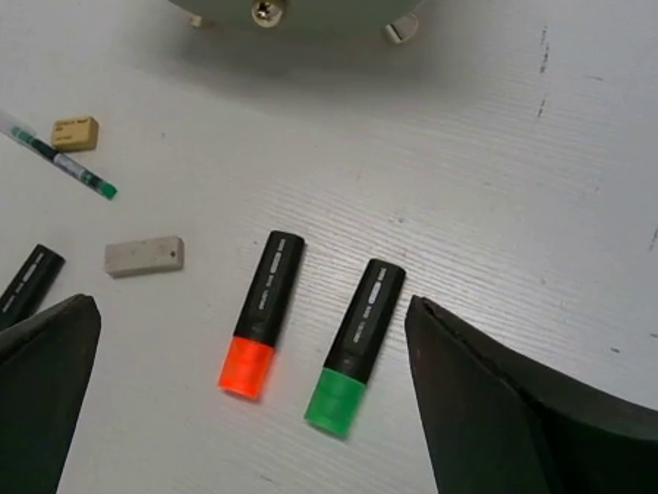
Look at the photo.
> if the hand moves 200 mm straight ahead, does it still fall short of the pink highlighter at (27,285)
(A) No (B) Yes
A
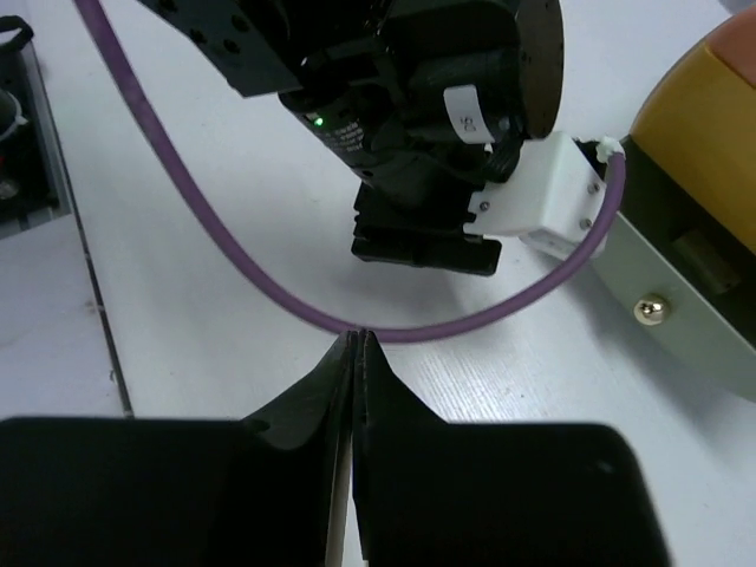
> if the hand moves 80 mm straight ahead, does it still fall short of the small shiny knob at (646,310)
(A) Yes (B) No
A
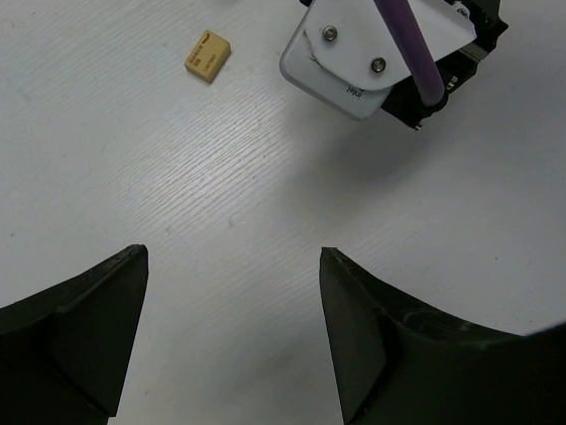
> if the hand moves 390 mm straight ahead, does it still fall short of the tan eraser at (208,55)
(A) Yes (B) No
B
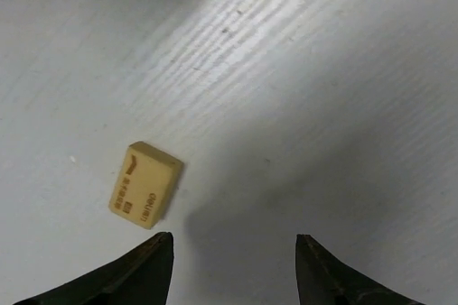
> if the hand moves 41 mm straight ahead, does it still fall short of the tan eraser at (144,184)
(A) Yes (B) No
B
